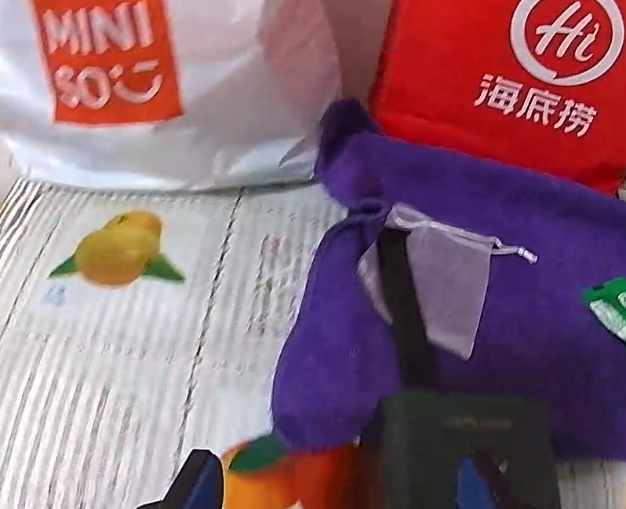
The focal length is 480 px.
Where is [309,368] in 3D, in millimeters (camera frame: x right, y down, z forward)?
(-2, 53, 221)

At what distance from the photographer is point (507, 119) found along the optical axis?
1.101ft

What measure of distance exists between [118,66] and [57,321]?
0.486ft

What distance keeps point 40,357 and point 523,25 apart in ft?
1.198

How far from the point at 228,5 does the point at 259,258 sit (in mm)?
157

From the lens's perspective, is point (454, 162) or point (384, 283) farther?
point (454, 162)

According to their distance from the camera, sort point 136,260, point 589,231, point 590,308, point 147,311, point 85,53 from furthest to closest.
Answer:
point 589,231 > point 590,308 > point 136,260 > point 147,311 > point 85,53

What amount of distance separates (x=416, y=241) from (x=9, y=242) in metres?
0.285

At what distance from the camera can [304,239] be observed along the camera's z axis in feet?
1.057

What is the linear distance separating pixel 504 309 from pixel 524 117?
14.9 centimetres

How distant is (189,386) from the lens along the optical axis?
24.4 centimetres

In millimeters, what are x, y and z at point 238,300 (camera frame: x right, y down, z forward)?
(-44, 26, 282)

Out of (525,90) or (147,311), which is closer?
(147,311)

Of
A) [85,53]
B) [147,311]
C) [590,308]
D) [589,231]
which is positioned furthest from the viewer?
[589,231]

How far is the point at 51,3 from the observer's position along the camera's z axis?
20.3 centimetres

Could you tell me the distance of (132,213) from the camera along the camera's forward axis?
0.315 m

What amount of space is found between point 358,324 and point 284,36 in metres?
0.161

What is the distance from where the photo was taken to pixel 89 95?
0.799ft

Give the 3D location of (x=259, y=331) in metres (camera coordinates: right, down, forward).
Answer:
(-0.031, 0.043, 0.271)

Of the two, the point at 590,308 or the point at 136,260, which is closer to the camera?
the point at 136,260

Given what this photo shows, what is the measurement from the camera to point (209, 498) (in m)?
0.096

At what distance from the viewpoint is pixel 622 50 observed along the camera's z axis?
0.275 m

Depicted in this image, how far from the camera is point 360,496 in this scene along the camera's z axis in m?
0.206
